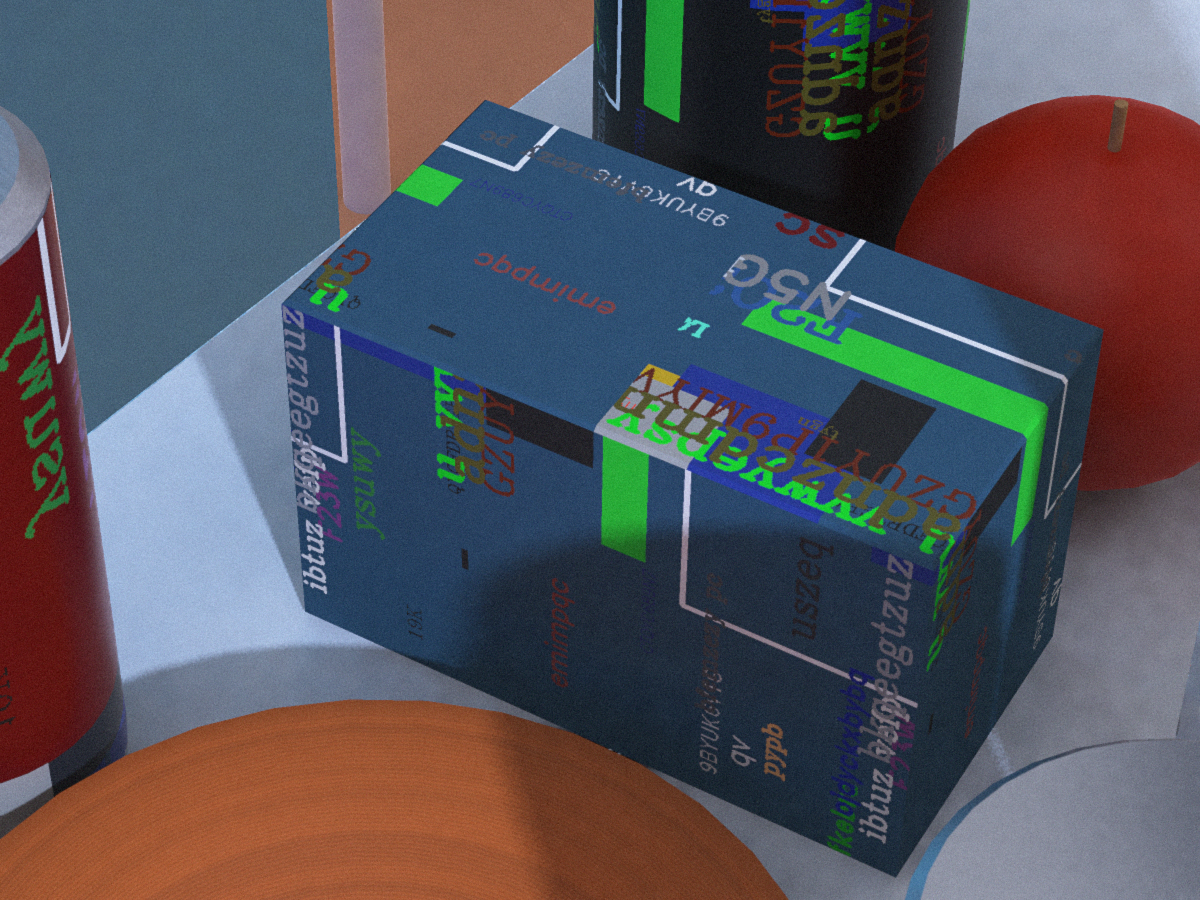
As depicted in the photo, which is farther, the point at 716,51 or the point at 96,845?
the point at 716,51

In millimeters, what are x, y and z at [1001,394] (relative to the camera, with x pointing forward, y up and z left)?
(512, 9, -66)

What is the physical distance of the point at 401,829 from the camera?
530 millimetres

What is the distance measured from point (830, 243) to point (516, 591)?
8.1cm

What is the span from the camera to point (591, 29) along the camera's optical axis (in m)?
1.949

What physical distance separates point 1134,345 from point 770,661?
9.5cm

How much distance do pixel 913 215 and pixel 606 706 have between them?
0.113 m

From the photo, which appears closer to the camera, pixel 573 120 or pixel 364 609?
pixel 364 609

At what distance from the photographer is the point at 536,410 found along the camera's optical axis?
20.05 inches

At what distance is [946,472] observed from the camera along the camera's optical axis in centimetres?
49.8

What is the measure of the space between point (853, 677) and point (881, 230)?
13.7 centimetres

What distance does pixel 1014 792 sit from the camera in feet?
1.259

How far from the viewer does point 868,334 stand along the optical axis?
0.522 meters

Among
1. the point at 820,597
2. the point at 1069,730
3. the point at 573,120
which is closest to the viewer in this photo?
the point at 820,597

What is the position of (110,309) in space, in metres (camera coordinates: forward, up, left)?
(1.090, 0.049, 0.171)

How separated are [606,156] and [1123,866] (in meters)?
0.216

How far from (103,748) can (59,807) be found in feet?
0.060

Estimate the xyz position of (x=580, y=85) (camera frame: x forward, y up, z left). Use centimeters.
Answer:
(69.7, 8.1, 0.4)

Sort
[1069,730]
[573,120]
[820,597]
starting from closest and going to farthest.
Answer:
[820,597]
[1069,730]
[573,120]

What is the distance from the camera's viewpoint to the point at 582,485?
0.515 m

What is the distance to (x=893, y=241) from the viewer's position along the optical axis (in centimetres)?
62.4

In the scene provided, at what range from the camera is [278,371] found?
2.060 feet
